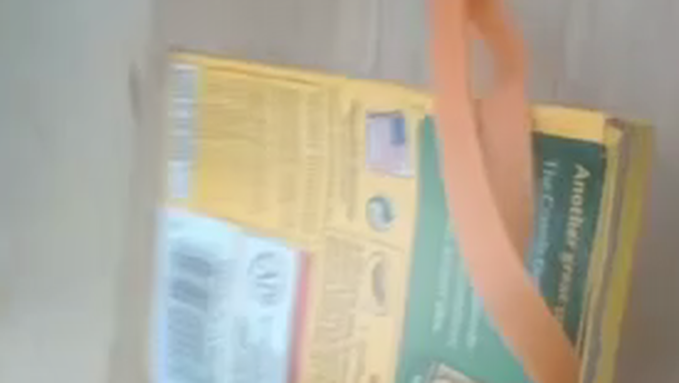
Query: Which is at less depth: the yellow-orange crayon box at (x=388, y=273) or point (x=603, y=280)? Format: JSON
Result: {"result": "point (x=603, y=280)"}
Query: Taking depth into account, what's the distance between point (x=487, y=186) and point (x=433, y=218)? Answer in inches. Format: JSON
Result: {"result_in": 0.7}
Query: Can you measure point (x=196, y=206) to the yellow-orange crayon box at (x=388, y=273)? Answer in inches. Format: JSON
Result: {"result_in": 2.0}
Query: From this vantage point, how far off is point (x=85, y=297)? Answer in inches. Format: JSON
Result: {"result_in": 7.7}
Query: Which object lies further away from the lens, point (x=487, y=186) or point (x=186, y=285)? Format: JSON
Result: {"result": "point (x=186, y=285)"}
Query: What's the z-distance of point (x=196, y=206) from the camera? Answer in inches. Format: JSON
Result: {"result_in": 6.5}
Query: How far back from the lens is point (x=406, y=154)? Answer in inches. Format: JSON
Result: {"result_in": 5.0}
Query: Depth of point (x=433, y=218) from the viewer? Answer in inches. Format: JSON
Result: {"result_in": 4.8}
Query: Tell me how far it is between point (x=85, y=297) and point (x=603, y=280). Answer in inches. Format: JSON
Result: {"result_in": 5.2}
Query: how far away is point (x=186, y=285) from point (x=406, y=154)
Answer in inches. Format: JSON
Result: {"result_in": 2.4}
